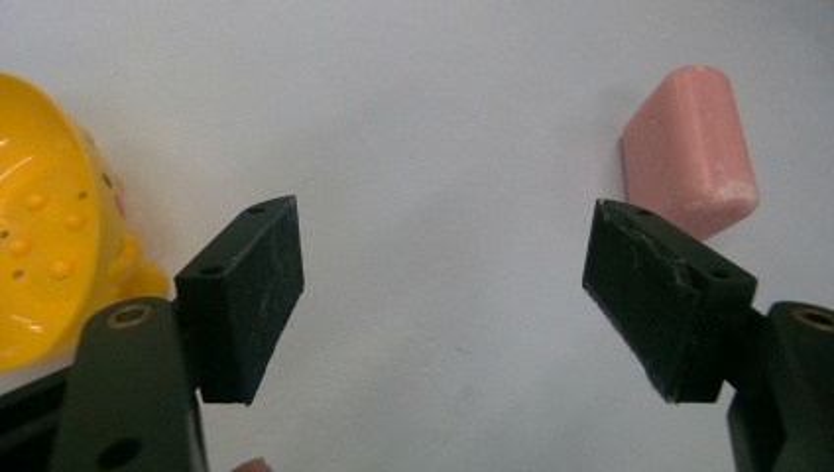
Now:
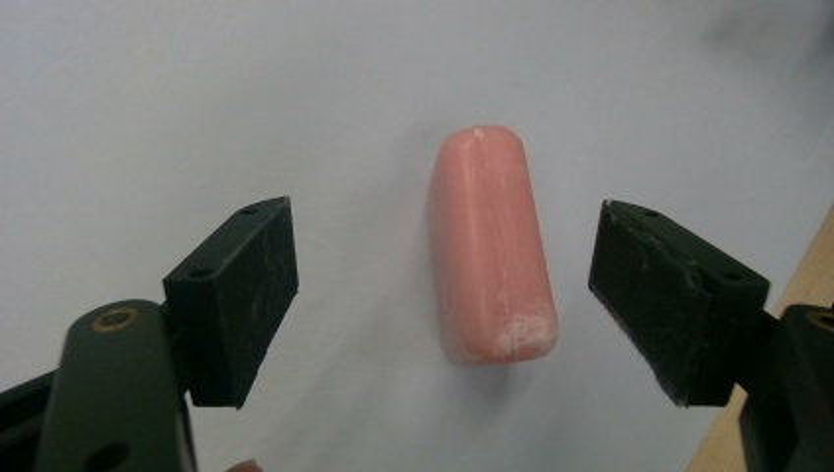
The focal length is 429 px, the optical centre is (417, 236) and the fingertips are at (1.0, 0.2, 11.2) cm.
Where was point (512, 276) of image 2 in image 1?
[727, 155]
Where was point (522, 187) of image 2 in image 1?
[730, 107]
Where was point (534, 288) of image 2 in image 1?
[742, 166]
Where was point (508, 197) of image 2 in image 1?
[722, 110]
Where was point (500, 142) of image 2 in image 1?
[714, 77]
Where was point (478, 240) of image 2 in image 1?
[699, 132]
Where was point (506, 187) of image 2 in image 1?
[720, 104]
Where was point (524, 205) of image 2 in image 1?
[733, 117]
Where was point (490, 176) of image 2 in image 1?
[708, 96]
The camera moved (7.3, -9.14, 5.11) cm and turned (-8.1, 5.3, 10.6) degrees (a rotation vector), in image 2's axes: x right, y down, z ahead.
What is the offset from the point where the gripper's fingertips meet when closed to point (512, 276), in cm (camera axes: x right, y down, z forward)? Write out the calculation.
Match in image 1: (727, 155)
Lens distortion: small
With the camera's turn undone = (727, 155) rotated by (8.1, -5.3, -10.6) degrees = (658, 45)
Disparity in y = 45 - 276 = -231 px
Pixels from centre = 45 - 236 = -191 px
Depth = (focal length * move down - pixels from centre * move ahead) / disparity = (429 * (-9.14) - (-191) * 5.11) / (-231) = (-3921.06 - (-976.01)) / (-231) = -2945.05 / (-231) = 12.7 cm
Right of the camera = (x - centre x) * depth / focal length = (512 - 417) * 12.7 / 429 = 2.8 cm
Down from the camera = (y - centre y) * depth / focal length = (276 - 236) * 12.7 / 429 = 1.2 cm
From the fingertips = (right, down, depth) - fingertips = (2.8, 1.2, 12.7) - (1.0, 0.2, 11.2) = (1.8, 1.0, 1.5) cm
Between the fingers? maybe
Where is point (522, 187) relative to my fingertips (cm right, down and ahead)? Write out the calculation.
Match in image 1: (730, 107)
Lens distortion: small
With the camera's turn undone = (730, 107) rotated by (8.1, -5.3, -10.6) degrees = (656, -6)
Disparity in y = -6 - 187 = -193 px
Pixels from centre = -6 - 236 = -242 px
Depth = (focal length * move down - pixels from centre * move ahead) / disparity = (429 * (-9.14) - (-242) * 5.11) / (-193) = (-3921.06 - (-1236.62)) / (-193) = -2684.44 / (-193) = 13.9 cm
Right of the camera = (x - centre x) * depth / focal length = (522 - 417) * 13.9 / 429 = 3.4 cm
Down from the camera = (y - centre y) * depth / focal length = (187 - 236) * 13.9 / 429 = -1.6 cm
From the fingertips = (right, down, depth) - fingertips = (3.4, -1.6, 13.9) - (1.0, 0.2, 11.2) = (2.4, -1.8, 2.7) cm
Between the fingers? no
